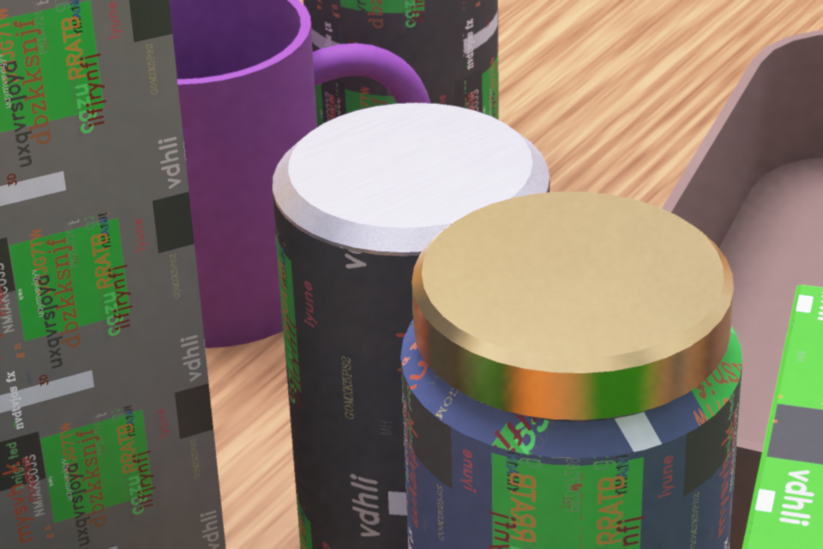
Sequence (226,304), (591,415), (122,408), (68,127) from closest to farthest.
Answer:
(591,415), (68,127), (122,408), (226,304)

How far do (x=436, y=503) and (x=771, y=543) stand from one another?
134mm

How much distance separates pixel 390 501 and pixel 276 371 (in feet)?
0.427

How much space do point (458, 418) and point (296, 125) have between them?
0.754 ft

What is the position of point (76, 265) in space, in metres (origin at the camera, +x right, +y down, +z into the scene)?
(-0.070, -0.002, 0.434)

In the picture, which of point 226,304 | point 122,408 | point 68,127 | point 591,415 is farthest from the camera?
point 226,304

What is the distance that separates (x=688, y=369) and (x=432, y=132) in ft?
0.423

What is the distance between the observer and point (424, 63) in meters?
0.677

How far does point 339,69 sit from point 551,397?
10.16 inches

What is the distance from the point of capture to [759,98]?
0.684 m

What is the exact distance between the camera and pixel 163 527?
1.575 feet

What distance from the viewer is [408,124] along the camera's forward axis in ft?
1.655

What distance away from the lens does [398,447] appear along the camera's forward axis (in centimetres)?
49.5

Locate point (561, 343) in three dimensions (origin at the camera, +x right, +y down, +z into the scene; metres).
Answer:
(0.028, 0.013, 0.389)

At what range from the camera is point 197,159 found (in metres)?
0.602

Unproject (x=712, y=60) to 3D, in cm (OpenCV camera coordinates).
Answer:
(11.5, -8.2, 78.7)

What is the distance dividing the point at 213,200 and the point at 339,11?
9.6 centimetres

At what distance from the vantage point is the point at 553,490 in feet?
1.303

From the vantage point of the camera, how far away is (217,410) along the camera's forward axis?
0.612 metres

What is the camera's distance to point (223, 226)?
615mm

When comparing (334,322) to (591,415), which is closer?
(591,415)

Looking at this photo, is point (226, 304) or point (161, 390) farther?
point (226, 304)

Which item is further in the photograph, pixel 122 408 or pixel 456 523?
pixel 122 408
